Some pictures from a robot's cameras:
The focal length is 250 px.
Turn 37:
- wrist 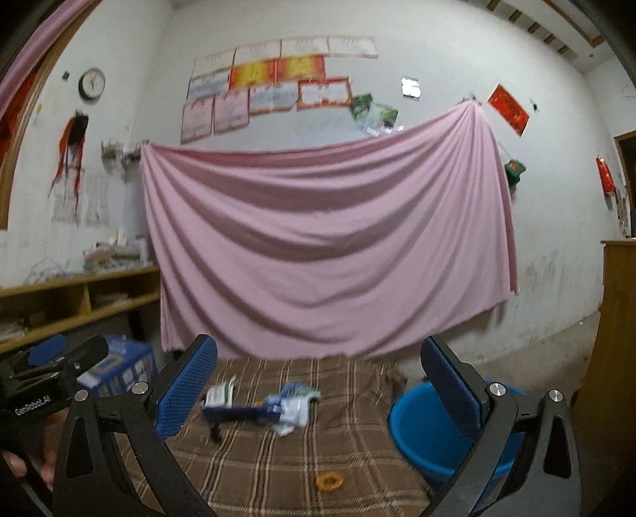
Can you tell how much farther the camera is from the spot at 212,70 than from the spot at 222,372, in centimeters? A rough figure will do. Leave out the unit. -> 60
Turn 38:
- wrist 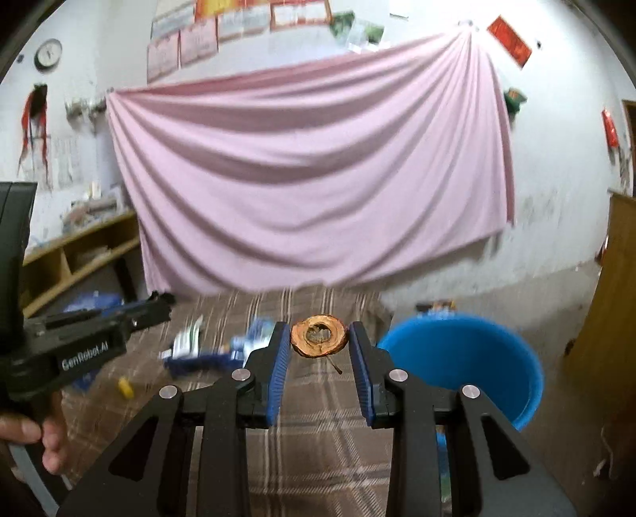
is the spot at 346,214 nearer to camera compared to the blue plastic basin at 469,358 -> Nope
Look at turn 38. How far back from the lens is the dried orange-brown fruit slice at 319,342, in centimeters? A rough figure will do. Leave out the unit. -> 12
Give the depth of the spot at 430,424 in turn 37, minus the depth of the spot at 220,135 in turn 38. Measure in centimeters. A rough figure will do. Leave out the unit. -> -44
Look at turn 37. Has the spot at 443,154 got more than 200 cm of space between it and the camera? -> Nope
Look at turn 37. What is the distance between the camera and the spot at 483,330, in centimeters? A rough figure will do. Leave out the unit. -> 108
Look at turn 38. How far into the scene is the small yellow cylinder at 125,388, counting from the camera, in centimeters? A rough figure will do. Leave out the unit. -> 21
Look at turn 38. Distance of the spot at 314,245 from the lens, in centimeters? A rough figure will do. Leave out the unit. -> 97
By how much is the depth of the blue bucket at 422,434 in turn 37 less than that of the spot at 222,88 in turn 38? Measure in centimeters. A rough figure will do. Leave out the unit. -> 36
